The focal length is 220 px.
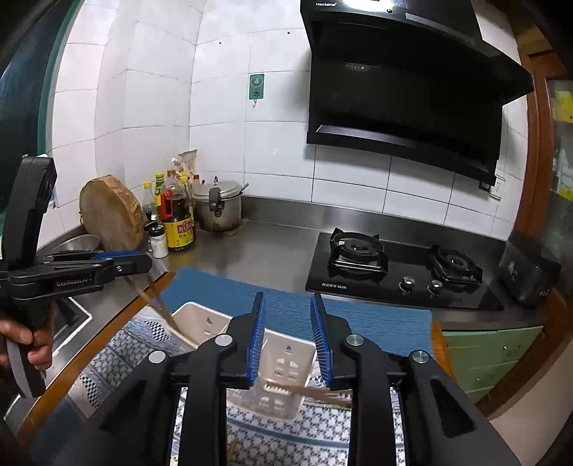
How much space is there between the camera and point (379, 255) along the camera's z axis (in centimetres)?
70.3

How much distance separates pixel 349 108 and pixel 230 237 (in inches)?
27.71

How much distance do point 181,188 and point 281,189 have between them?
0.454m

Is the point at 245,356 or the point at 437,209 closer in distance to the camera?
the point at 245,356

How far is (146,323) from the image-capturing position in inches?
15.99

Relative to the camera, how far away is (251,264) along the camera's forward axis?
0.711 metres

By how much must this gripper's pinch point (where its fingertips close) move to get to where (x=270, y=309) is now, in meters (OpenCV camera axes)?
(-0.036, 0.111, 0.354)

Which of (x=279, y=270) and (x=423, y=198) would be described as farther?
(x=423, y=198)

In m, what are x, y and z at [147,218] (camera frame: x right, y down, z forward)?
(-0.488, -0.090, 0.666)

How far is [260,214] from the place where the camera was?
1.044 metres

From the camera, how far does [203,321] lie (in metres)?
0.297

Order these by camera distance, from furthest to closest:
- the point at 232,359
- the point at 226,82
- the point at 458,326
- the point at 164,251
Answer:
the point at 226,82 → the point at 164,251 → the point at 458,326 → the point at 232,359

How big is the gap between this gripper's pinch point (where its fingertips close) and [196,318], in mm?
227

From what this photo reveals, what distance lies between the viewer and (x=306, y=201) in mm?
990

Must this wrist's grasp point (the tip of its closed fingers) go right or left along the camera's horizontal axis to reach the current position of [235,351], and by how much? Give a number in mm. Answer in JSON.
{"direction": "left", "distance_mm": 20}

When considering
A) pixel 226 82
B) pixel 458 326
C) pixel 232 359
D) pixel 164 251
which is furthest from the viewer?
pixel 226 82

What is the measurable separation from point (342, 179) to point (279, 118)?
0.385 m

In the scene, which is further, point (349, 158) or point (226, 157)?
point (226, 157)

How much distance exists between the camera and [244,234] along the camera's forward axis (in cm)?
90.8

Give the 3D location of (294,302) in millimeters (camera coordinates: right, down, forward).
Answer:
(21, 136, 501)

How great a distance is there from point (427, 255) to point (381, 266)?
0.308 m

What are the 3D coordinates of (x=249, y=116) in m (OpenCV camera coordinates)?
(-0.164, -0.583, 0.879)

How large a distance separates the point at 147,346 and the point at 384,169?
3.308 feet

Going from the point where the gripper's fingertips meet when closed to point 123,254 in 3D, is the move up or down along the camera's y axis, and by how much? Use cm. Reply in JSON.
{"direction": "up", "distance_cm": 2.6}

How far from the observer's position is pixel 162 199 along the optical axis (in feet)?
2.207

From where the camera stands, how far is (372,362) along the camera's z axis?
6.8cm

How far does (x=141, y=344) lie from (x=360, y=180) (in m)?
0.954
